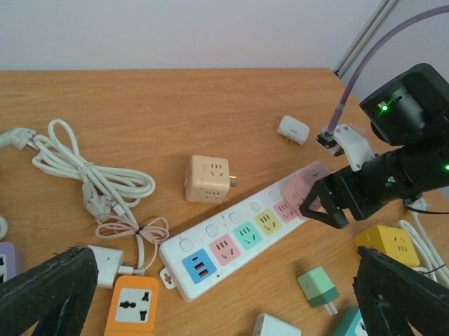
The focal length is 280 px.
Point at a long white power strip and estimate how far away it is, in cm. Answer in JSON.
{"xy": [200, 257], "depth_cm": 35.0}
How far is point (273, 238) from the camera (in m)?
0.40
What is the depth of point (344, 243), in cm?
46.6
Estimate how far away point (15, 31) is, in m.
0.44
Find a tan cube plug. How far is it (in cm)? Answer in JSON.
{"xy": [208, 178], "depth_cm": 39.4}
